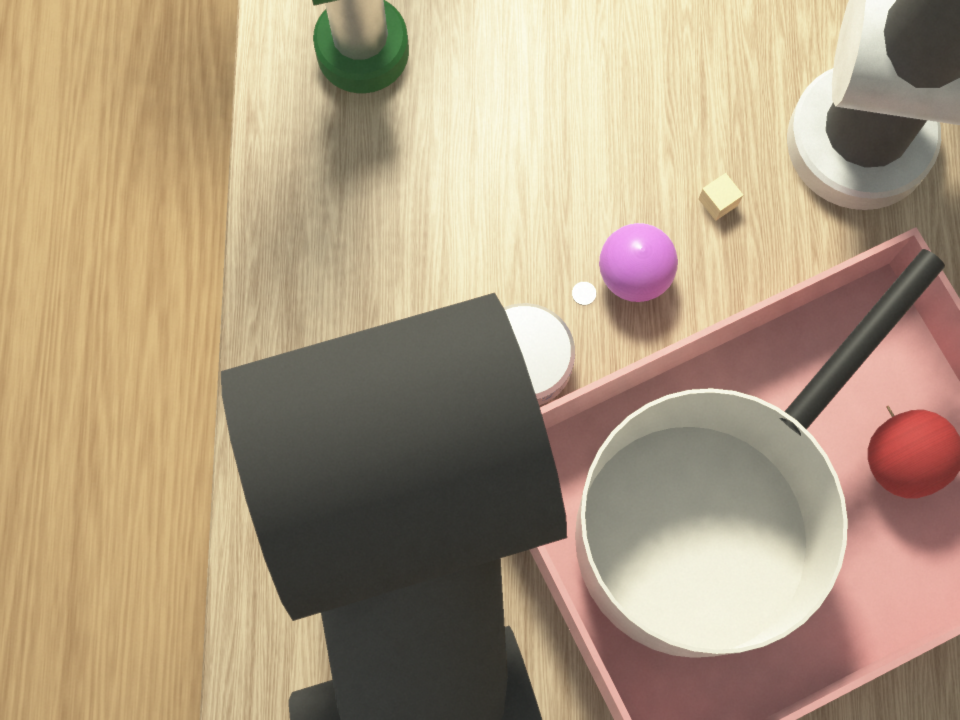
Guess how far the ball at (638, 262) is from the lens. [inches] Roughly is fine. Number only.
45

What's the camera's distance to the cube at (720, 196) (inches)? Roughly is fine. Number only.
48

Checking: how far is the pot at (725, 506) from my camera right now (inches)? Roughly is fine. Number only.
46

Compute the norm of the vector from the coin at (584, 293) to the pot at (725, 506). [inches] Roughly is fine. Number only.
9

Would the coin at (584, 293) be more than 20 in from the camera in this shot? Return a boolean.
True

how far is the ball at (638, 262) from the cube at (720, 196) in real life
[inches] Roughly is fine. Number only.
5

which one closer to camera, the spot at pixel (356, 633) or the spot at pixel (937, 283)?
spot at pixel (356, 633)

